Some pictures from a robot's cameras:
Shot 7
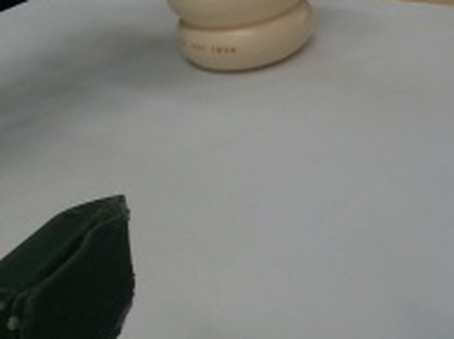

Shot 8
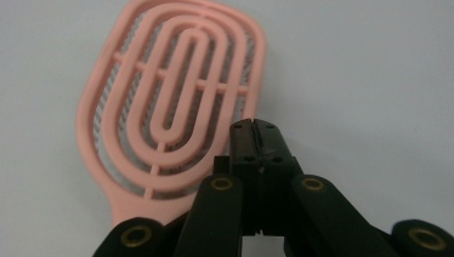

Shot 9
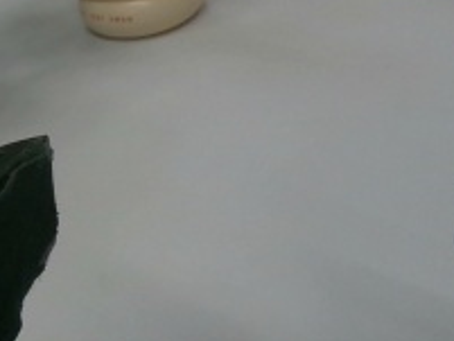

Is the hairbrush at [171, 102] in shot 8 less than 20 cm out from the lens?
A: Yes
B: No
A
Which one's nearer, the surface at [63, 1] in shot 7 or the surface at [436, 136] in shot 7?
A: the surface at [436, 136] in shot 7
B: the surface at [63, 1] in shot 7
A
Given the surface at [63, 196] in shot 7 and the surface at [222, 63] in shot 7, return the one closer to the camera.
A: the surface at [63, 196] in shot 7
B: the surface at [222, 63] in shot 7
A
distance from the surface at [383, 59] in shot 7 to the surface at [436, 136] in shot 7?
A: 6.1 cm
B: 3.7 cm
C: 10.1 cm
C
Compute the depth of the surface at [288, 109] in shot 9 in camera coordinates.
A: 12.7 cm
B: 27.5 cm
B
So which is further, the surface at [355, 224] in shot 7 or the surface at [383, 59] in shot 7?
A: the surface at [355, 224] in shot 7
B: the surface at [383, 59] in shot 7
B
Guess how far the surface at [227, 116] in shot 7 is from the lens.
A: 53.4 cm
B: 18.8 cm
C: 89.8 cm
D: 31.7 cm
D
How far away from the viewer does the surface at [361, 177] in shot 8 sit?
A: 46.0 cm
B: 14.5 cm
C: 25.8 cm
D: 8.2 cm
B
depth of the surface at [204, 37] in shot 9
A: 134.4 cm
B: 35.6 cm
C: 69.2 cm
B
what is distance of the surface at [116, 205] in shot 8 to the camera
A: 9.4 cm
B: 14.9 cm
A
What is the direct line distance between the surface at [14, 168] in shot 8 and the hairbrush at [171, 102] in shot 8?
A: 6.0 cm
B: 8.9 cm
B
